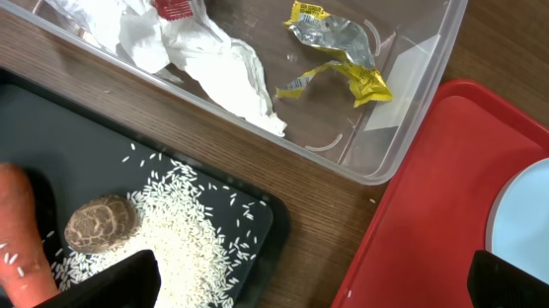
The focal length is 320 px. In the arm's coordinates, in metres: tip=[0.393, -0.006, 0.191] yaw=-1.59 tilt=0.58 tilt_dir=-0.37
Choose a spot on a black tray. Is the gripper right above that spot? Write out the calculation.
Black tray: pixel (62, 141)
Where the gripper would land: (266, 210)
Gap right in the picture ≈ -0.166 m
Gap up in the picture ≈ 0.056 m
Picture right, in the arm's axes = (cos(yaw), sin(yaw)) = (cos(-1.59), sin(-1.59)) = (-0.019, -1.000)
Picture up, in the arm's axes = (-sin(yaw), cos(yaw)) = (1.000, -0.019)
Move = gap right * picture right + gap up * picture up = -0.166 * (-0.019, -1.000) + 0.056 * (1.000, -0.019) = (0.059, 0.165) m
Target = tip + move = (0.393, -0.006) + (0.059, 0.165) = (0.452, 0.159) m
Distance to move = sqrt(0.059^2 + 0.165^2) = 0.175 m
Lined up (within 0.02 m)? 0.175 >= 0.02, so no
